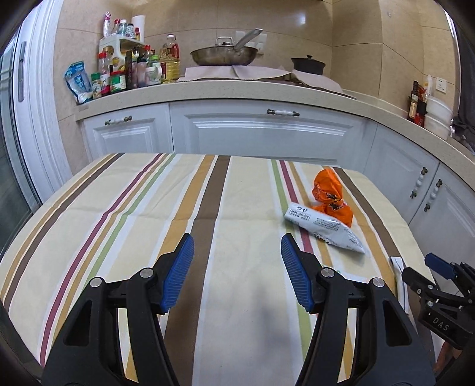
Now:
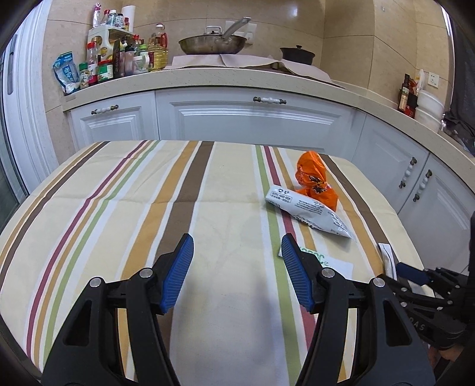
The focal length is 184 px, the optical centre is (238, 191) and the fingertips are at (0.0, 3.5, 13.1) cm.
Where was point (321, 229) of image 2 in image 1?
[338, 245]
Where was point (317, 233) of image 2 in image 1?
[333, 249]
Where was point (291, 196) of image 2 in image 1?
[309, 214]
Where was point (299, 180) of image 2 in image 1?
[316, 197]
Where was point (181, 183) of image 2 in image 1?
[200, 200]
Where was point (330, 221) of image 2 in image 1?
[346, 238]
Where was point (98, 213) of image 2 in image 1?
[116, 228]
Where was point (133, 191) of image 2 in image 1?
[152, 206]
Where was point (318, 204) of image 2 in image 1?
[335, 221]
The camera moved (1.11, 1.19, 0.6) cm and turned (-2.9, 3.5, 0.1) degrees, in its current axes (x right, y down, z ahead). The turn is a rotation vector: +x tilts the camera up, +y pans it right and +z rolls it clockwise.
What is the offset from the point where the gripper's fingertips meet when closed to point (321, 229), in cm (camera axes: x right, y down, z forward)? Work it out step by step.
Same point in image 1: (338, 245)
Lens distortion: too large to triangulate
Depth ≈ 21.0 cm
Right of the camera ≈ 10.4 cm
Down from the camera ≈ 4.7 cm
Offset = (right, down, depth) - fingertips = (10.4, 4.7, 21.0) - (0.0, 3.5, 13.1) = (10.4, 1.2, 7.9) cm
Between the fingers? no
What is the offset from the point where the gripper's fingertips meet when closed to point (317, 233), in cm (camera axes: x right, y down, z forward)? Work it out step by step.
Same point in image 1: (333, 249)
Lens distortion: too large to triangulate
Depth ≈ 21.4 cm
Right of the camera ≈ 10.0 cm
Down from the camera ≈ 5.3 cm
Offset = (right, down, depth) - fingertips = (10.0, 5.3, 21.4) - (0.0, 3.5, 13.1) = (10.0, 1.8, 8.3) cm
Between the fingers? no
